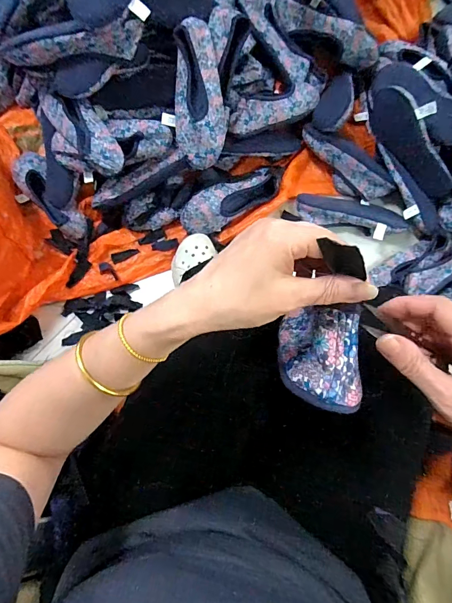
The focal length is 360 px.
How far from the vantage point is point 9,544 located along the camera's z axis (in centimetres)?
23.6

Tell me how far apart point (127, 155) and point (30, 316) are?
41.1 centimetres

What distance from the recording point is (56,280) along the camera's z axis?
0.792 metres

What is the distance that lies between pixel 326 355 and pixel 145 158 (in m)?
0.645

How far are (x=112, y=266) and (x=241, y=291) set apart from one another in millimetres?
677

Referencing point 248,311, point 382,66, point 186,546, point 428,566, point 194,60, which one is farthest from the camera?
point 382,66

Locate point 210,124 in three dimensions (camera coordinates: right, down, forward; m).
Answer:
(-0.030, -0.350, 0.721)

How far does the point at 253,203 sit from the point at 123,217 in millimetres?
305

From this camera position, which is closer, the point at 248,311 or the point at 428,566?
the point at 248,311

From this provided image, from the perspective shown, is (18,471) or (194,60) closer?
(18,471)

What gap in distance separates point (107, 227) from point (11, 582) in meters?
0.768

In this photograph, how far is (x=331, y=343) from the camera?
271 mm

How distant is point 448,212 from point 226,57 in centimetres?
60.7

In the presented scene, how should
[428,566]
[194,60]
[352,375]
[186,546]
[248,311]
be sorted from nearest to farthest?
[248,311], [352,375], [186,546], [428,566], [194,60]

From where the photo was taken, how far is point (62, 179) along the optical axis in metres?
0.829

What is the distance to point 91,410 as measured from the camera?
0.297 metres

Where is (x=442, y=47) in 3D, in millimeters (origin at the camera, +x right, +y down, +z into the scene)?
(516, -606, 872)

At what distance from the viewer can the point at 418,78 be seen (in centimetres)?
81.4

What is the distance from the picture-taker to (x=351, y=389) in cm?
26.8

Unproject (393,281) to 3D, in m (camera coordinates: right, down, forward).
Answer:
(0.375, -0.045, 0.815)

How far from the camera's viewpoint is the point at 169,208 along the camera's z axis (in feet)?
2.822

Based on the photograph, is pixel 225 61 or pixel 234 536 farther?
pixel 225 61

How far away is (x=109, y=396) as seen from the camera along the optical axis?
295 millimetres
